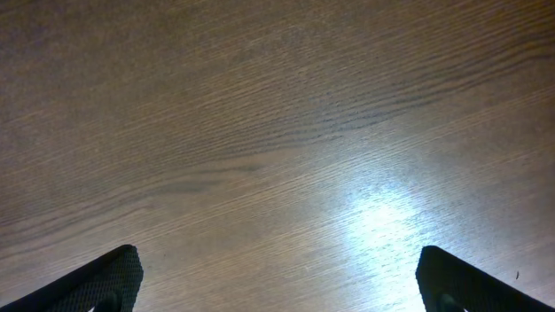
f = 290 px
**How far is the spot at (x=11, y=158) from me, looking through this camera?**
About 23 centimeters from the camera.

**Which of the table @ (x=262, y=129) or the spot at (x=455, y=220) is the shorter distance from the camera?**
That's the table @ (x=262, y=129).

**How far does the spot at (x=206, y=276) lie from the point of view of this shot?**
Around 28 centimeters.

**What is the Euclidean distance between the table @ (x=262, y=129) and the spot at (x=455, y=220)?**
They're about 21 centimeters apart.

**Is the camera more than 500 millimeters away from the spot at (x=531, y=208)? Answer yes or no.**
No.

